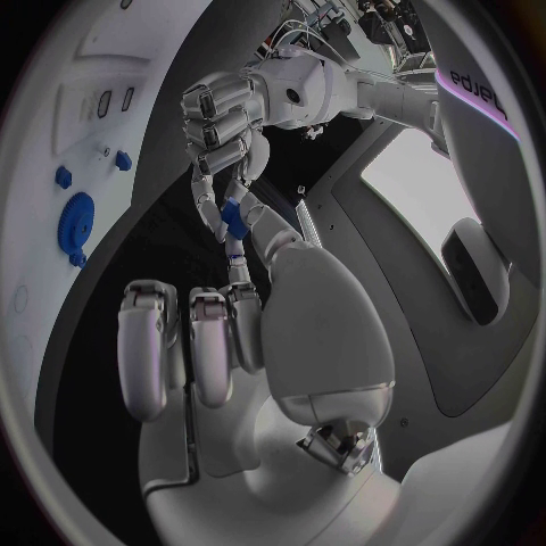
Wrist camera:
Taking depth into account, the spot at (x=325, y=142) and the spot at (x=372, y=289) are 211cm apart.
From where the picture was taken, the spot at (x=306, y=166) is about 245cm away.
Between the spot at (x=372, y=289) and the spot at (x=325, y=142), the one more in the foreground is the spot at (x=372, y=289).
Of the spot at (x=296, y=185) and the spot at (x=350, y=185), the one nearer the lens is the spot at (x=350, y=185).
